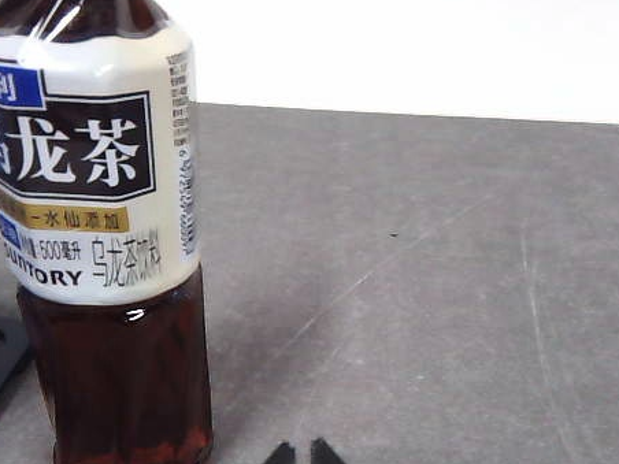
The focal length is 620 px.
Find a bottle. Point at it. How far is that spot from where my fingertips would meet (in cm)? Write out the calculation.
Where the fingertips would meet: at (304, 462), depth ≈ 12.3 cm
Bottle: at (80, 77), depth ≈ 15.1 cm
Forward = object depth - fingertip depth = 15.1 - 12.3 = 2.8 cm
Right of the fingertips ≈ -5.4 cm
Down from the fingertips ≈ -8.7 cm
Total distance = sqrt(forward^2 + right^2 + down^2) = sqrt(2.8^2 + (-5.4)^2 + (-8.7)^2) = 10.6 cm
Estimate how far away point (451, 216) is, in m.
0.474
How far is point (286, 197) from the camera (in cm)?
48.8
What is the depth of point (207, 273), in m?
0.389
